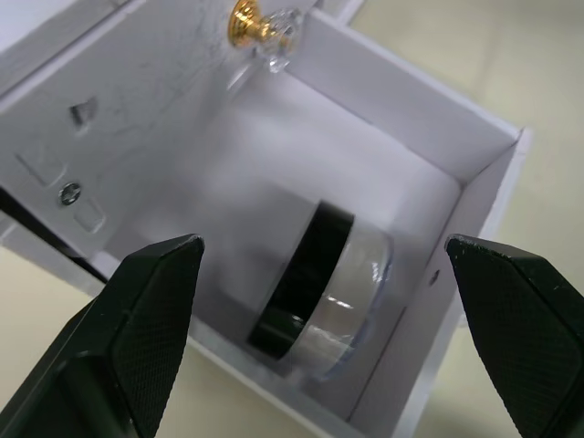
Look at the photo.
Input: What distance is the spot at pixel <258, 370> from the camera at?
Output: About 10.5 cm
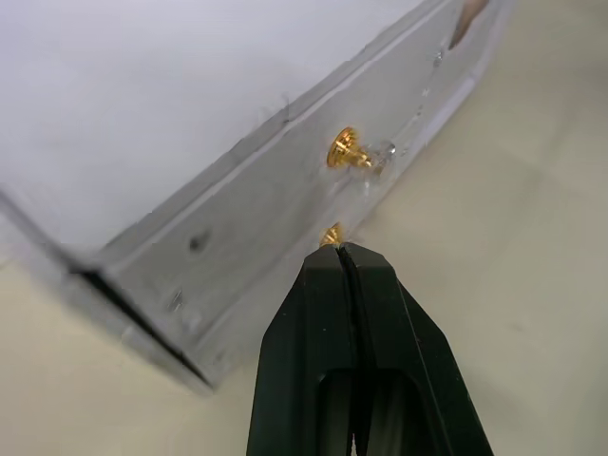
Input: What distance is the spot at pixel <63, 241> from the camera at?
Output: About 6.8 cm
